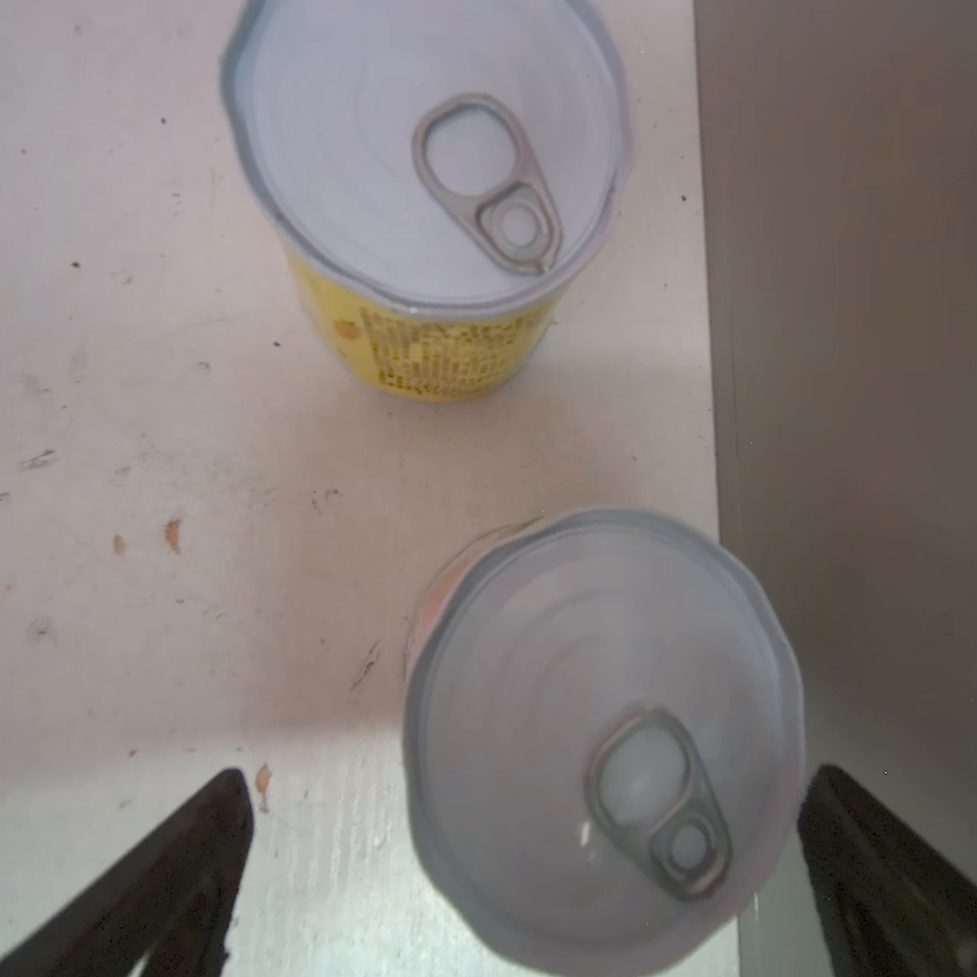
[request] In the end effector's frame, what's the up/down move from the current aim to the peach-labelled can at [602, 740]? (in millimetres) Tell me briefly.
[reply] Around 6 mm up, I think.
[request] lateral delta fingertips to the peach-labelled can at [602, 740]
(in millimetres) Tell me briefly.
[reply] Close to 15 mm right.
